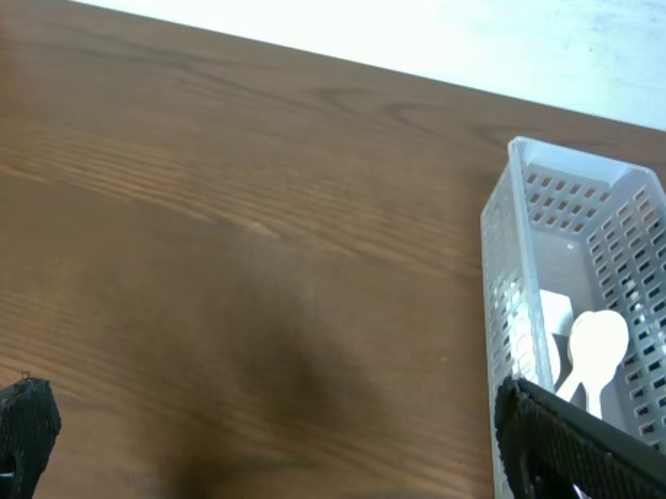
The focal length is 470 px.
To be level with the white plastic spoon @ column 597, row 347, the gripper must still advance 22 centimetres.
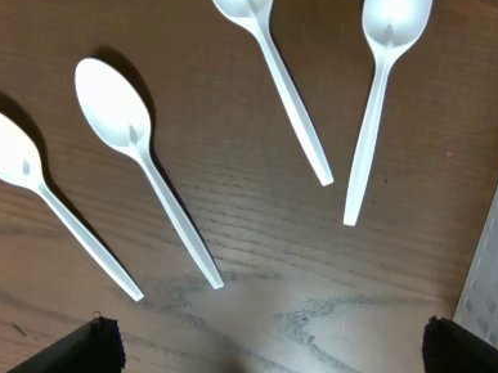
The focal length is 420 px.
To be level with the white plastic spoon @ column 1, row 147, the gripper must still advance 18 centimetres.
